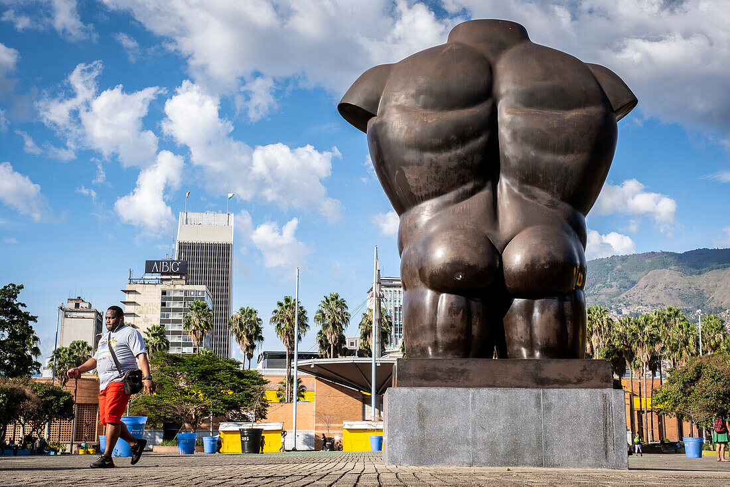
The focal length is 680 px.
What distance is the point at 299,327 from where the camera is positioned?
2153 inches

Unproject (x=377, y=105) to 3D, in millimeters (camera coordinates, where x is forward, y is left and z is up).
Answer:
(7371, -133, 1501)

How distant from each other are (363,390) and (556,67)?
42429 mm

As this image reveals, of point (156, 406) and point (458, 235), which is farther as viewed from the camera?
point (156, 406)

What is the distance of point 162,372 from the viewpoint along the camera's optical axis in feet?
131

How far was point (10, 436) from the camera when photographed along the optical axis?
2000 inches

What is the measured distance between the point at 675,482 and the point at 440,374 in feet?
8.77

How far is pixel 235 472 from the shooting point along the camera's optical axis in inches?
181

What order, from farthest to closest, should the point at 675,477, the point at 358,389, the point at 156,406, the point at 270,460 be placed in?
the point at 358,389 → the point at 156,406 → the point at 270,460 → the point at 675,477

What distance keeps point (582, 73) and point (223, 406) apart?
3578 centimetres

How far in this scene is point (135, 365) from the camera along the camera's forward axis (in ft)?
21.4

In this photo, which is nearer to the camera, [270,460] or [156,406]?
[270,460]

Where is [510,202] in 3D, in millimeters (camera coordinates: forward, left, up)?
(6914, -1485, 413)

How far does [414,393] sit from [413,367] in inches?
9.7

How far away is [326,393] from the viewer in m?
49.1

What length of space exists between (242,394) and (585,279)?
3584cm

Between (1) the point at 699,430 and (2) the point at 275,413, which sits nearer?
(1) the point at 699,430

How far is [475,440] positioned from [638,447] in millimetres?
29536

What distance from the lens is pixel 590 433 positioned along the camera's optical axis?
20.2 ft

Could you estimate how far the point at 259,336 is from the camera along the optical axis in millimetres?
56969

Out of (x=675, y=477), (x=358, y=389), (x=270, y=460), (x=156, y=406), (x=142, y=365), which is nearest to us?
(x=675, y=477)

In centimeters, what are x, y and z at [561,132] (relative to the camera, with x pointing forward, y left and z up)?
(684, -198, 112)

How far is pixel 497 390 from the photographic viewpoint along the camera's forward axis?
20.4 feet
